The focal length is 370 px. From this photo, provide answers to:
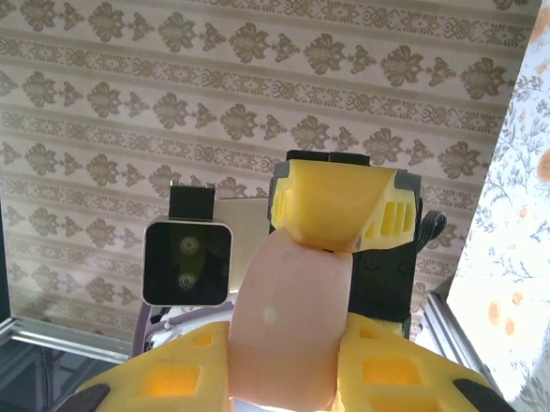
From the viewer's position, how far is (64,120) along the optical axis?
2.408 feet

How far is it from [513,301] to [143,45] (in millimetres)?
718

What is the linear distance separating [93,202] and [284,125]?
1.444 ft

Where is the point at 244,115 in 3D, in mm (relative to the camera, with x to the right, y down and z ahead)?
(-58, -170, 685)

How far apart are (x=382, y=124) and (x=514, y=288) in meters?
0.34

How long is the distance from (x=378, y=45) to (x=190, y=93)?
34.8 centimetres

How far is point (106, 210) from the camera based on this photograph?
30.62 inches

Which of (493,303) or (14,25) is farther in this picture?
(14,25)

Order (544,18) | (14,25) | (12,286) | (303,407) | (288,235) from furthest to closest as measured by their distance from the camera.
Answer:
(12,286) → (14,25) → (544,18) → (288,235) → (303,407)

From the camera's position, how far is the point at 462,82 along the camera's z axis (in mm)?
618

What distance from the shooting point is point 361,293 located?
164 mm

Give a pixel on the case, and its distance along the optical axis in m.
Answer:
(291, 313), 0.081 m

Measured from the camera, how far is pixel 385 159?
67.2cm

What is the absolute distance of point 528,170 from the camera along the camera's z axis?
0.46m

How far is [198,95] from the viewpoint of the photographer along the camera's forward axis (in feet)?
2.25

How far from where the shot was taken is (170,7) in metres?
0.65

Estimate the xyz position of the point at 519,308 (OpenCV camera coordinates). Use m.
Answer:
(0.291, 0.122, 0.432)

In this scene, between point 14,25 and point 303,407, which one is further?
point 14,25
